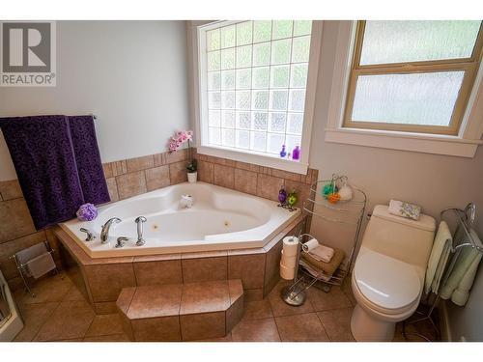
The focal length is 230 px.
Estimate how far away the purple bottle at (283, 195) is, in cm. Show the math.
Edges: (283, 186), (281, 205)
True span ~ 18.0 cm
Span in pixels = sqrt((283 - 281)**2 + (205 - 186)**2) = 19 px
Distance = focal length * true span / span in pixels = 230 * 18.0 / 19 = 217.9 cm
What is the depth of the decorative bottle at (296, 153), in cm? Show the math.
Edges: (297, 145), (295, 160)
True span ~ 14.1 cm
Span in pixels = sqrt((297 - 295)**2 + (160 - 145)**2) = 15 px
Distance = focal length * true span / span in pixels = 230 * 14.1 / 15 = 216.2 cm
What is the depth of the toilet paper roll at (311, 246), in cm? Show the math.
Edges: (303, 250), (317, 241)
True span ~ 13.0 cm
Span in pixels = sqrt((317 - 303)**2 + (250 - 241)**2) = 17 px
Distance = focal length * true span / span in pixels = 230 * 13.0 / 17 = 175.9 cm
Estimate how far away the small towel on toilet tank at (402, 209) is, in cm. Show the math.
Edges: (388, 206), (420, 213)
True span ~ 23.6 cm
Span in pixels = sqrt((420 - 388)**2 + (213 - 206)**2) = 33 px
Distance = focal length * true span / span in pixels = 230 * 23.6 / 33 = 164.5 cm
